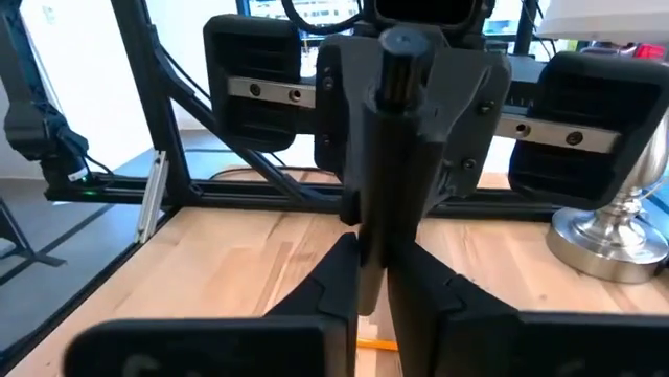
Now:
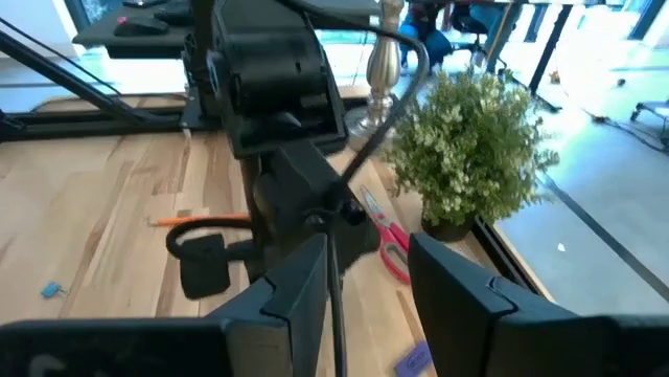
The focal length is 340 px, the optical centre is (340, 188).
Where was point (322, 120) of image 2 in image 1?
moved
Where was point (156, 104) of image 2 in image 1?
[318, 180]
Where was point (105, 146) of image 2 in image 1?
[267, 222]
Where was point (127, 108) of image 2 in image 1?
[292, 182]
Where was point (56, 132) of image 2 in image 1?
[227, 202]
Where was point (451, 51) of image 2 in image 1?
hidden
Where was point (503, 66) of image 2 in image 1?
out of view
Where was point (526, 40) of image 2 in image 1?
out of view
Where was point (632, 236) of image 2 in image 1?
out of view
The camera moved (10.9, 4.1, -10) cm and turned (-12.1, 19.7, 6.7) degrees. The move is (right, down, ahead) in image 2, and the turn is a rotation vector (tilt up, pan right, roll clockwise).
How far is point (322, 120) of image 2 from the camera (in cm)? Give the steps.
Match in image 1: it moved, so can't triangulate
Estimated depth ~ 24.5 cm
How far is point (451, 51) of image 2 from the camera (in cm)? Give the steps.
Match in image 1: hidden, so can't triangulate
Estimated depth ~ 289.8 cm
